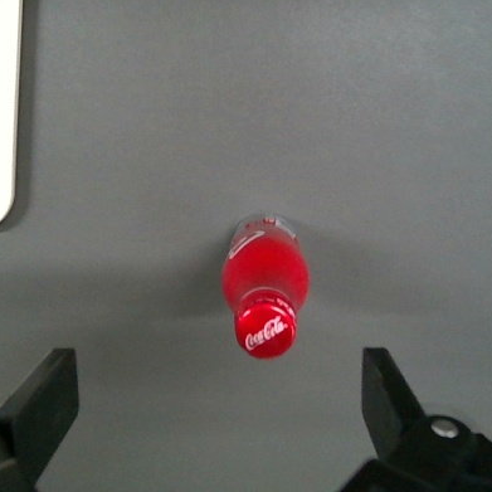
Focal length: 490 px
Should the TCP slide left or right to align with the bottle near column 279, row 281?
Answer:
right
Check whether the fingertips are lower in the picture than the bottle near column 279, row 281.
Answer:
yes
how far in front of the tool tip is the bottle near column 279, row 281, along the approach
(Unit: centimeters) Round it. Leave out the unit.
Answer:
8
